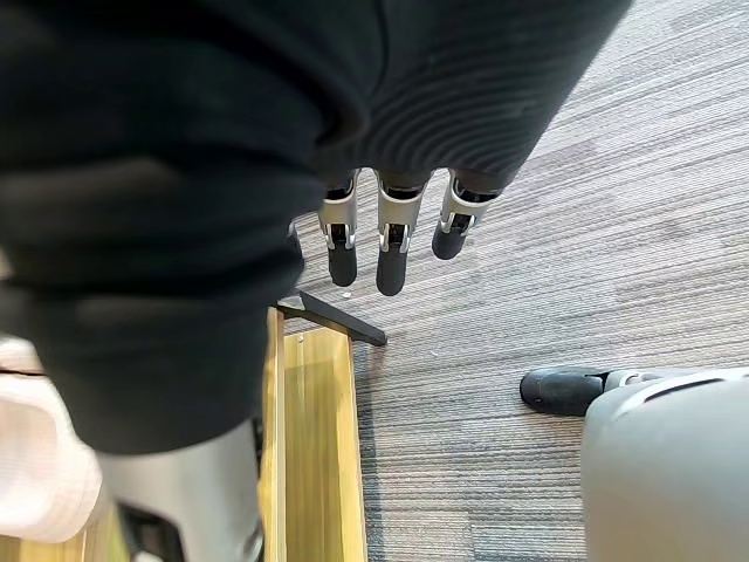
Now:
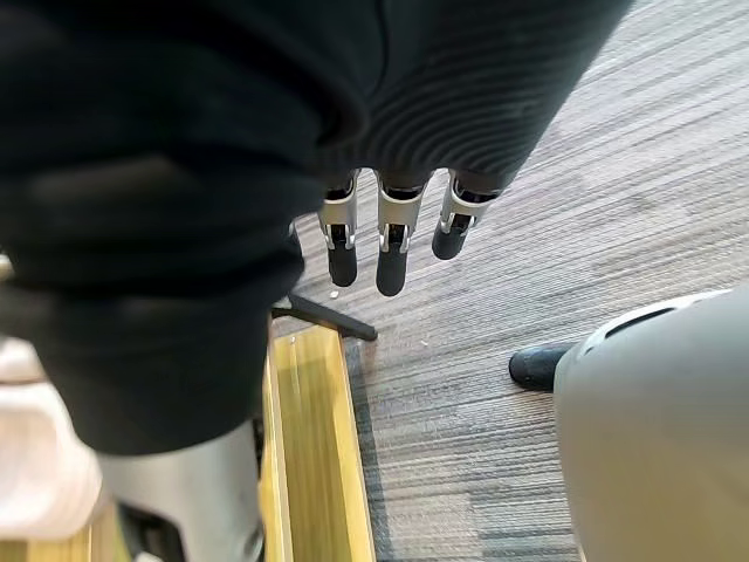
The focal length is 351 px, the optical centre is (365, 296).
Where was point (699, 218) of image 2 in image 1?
[733, 251]
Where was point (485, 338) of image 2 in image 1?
[497, 355]
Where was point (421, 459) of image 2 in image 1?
[422, 472]
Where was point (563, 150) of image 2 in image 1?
[597, 167]
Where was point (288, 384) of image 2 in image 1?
[294, 385]
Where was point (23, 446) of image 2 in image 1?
[24, 441]
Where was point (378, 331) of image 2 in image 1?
[388, 337]
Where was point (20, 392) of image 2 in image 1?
[21, 385]
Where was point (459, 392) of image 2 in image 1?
[466, 407]
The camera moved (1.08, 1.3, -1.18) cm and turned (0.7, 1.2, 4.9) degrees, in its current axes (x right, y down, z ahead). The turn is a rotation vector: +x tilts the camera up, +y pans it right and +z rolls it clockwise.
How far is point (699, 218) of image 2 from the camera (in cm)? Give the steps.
In image 1: (733, 251)
Lens distortion: too large to triangulate
Estimated depth ≈ 47.1 cm
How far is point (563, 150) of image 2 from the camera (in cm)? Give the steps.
In image 1: (597, 167)
Lens distortion: small
Corrected for the turn = (597, 167) rotated by (-0.7, -1.2, -4.9) degrees = (574, 155)
Disparity in x = 574 - 563 = 11 px
Pixels from centre = 574 - 365 = 209 px
Depth = (focal length * move right - pixels from centre * move ahead) / disparity = (351 * 1.08 - 209 * (-1.18)) / 11 = (379.08 - (-246.62)) / 11 = 625.7 / 11 = 56.9 cm
